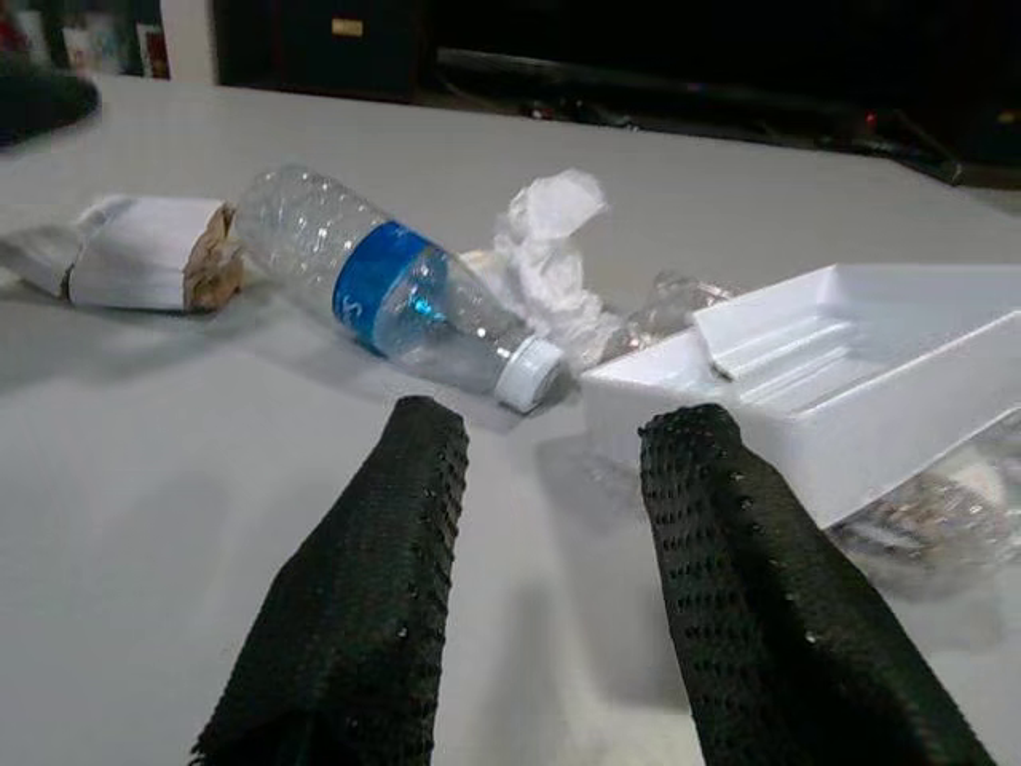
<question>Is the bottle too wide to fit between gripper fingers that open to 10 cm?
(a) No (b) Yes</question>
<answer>(a)</answer>
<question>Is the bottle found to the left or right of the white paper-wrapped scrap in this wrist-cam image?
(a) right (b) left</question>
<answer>(a)</answer>
